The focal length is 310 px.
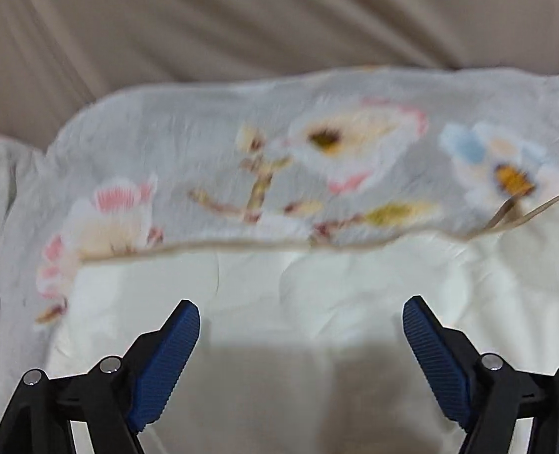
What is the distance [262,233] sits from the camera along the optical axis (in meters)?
0.231

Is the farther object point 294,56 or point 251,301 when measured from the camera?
point 294,56

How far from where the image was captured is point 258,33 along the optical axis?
351 millimetres

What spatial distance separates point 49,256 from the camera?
11.16 inches

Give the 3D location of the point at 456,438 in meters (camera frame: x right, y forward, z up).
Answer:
(0.086, 0.106, -0.107)

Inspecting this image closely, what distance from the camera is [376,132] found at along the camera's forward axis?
10.90 inches

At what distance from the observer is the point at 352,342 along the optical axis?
0.526ft

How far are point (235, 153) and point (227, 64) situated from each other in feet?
0.618

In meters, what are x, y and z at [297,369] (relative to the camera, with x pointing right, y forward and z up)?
(0.009, 0.153, -0.077)

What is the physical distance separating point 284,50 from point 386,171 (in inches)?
9.84

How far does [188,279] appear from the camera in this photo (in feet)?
0.697

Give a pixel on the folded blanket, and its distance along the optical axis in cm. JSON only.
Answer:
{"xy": [350, 282], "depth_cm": 19.0}

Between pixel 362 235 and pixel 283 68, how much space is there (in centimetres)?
30.4

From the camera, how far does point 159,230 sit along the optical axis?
250mm

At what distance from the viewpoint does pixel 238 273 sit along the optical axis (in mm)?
210

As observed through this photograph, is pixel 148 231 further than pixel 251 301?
Yes

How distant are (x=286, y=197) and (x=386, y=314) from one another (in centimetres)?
12.5

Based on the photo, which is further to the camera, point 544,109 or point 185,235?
point 544,109
